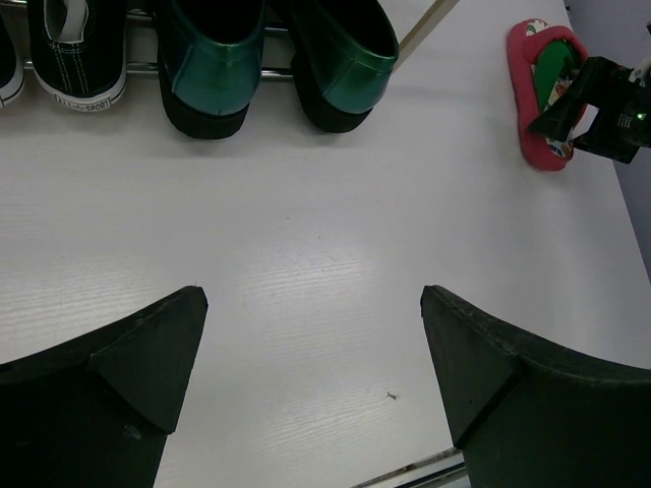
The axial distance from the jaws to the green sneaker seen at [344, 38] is 10.8 inches.
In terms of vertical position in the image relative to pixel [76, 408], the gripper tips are further up.
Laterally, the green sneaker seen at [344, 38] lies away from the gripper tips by 0.8 inches right.
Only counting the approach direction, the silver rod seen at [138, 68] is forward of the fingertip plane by 11.0 inches.
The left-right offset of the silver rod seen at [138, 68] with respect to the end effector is 6.7 inches left.
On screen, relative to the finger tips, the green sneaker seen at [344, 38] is higher.
